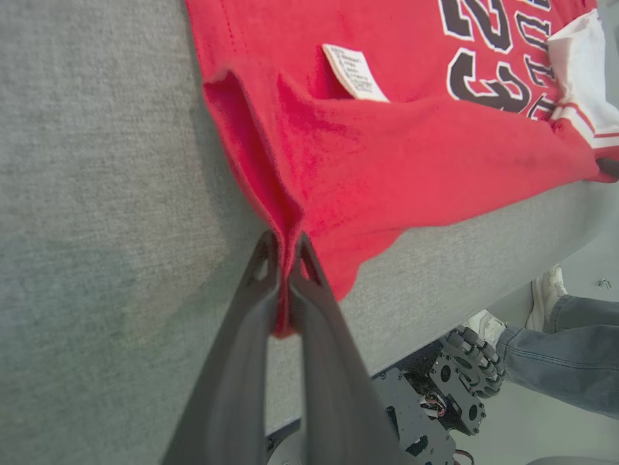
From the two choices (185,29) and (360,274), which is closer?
(185,29)

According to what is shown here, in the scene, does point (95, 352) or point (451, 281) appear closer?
point (95, 352)

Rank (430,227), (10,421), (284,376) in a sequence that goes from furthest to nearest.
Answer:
(430,227), (284,376), (10,421)

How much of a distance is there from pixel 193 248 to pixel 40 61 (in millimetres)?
67

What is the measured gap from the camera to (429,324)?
0.633 ft

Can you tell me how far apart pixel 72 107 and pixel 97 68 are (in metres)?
0.01

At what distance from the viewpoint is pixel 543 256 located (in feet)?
0.93

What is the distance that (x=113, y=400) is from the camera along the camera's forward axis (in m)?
0.09

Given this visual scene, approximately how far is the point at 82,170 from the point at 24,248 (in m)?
0.03

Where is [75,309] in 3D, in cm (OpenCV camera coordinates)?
(-6.7, 2.2, 8.4)

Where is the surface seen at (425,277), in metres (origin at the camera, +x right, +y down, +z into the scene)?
(0.064, 0.025, 0.186)

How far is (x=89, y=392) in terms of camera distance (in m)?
0.09

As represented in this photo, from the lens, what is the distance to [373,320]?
0.16 meters

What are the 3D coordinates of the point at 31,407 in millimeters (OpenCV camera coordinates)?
(-78, 50, 80)

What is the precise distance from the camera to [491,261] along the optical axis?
227 mm

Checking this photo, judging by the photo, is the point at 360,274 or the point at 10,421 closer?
the point at 10,421

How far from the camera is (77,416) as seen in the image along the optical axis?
8.7 cm

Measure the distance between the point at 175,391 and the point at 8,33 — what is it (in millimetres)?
116

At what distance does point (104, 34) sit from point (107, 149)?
0.108 ft

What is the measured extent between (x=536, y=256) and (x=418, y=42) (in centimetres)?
20.4

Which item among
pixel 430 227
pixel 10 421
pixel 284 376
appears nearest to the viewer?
pixel 10 421

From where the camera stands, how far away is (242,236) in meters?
0.11

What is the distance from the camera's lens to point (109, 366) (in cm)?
9.2
